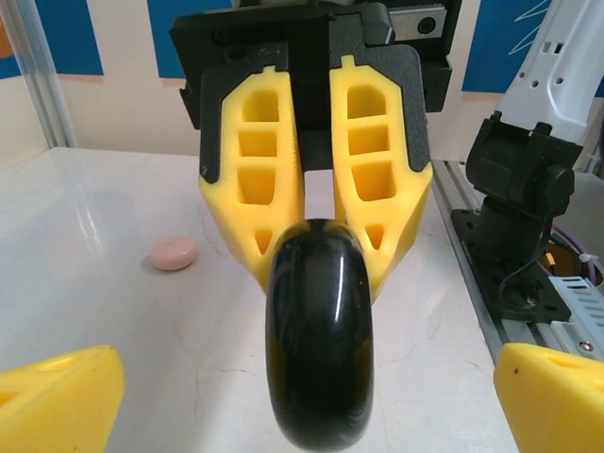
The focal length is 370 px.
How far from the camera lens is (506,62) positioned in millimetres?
599

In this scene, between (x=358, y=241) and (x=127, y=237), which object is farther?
(x=127, y=237)

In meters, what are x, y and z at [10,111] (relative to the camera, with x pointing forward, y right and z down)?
(0.665, -0.529, -0.204)

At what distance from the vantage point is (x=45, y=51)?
2.244 feet

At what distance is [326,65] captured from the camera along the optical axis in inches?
5.00

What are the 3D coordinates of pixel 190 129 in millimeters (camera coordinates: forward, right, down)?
(730, -222, -187)

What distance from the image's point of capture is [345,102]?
10.3cm

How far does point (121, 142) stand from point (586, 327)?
806mm

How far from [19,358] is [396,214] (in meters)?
0.336

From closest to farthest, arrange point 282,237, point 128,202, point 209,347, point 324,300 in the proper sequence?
point 324,300 → point 282,237 → point 209,347 → point 128,202

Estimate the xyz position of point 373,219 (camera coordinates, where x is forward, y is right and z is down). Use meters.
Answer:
(0.094, 0.018, -0.001)

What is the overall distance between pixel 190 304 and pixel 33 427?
0.292 meters

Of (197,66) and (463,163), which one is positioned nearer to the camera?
(197,66)

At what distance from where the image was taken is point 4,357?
11.52 inches

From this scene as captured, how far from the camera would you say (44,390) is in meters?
0.068

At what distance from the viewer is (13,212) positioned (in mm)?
495

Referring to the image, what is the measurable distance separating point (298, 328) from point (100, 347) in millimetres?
54

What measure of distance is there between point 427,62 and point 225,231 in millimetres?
98

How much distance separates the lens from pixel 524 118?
32.3cm

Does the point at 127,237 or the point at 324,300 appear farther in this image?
the point at 127,237

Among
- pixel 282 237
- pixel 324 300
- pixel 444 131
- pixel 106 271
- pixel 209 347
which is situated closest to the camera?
pixel 324 300

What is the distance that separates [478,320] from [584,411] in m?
0.298

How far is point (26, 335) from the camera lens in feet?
1.023
